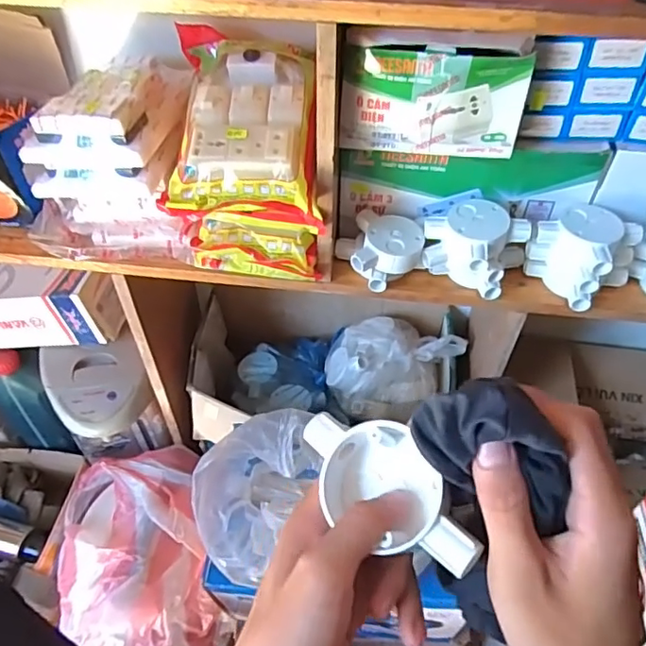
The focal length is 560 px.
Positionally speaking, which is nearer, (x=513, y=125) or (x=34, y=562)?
(x=513, y=125)

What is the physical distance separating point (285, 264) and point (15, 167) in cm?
34.2

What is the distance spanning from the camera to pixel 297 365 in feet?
3.113

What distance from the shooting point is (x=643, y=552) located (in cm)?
58.9

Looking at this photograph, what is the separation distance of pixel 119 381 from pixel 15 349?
0.202 metres

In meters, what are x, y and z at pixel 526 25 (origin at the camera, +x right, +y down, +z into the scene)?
(0.155, -0.226, 0.428)

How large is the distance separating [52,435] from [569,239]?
941 millimetres

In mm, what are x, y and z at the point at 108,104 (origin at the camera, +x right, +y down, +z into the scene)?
(-215, -218, 562)

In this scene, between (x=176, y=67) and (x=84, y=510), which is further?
(x=84, y=510)

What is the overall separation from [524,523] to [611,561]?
37 mm

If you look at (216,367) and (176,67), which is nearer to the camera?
(176,67)

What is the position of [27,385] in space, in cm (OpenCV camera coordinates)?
(-50.6, 10.8, 96.4)

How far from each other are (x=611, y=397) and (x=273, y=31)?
758 millimetres

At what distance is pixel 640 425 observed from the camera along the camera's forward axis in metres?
0.909

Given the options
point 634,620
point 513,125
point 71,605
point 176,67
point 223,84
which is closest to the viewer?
point 634,620

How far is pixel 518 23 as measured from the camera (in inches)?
16.84

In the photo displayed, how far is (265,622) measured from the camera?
25.9cm

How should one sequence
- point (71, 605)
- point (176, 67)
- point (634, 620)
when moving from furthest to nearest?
point (71, 605), point (176, 67), point (634, 620)

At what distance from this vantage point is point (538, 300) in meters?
0.646

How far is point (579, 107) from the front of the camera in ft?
1.829

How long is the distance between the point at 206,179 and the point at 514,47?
0.298 m

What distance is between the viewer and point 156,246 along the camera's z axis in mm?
675

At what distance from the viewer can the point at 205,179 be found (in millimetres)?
542
